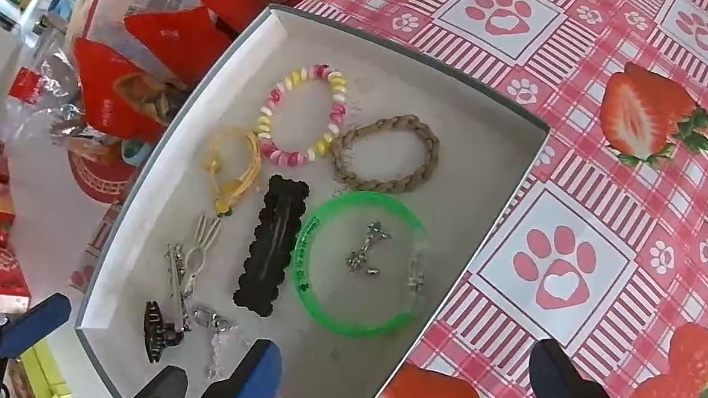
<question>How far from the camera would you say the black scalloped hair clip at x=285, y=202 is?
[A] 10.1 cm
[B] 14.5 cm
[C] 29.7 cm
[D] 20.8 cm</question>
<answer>[D]</answer>
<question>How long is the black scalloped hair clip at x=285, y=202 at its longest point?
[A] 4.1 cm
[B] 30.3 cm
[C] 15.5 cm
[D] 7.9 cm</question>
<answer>[D]</answer>
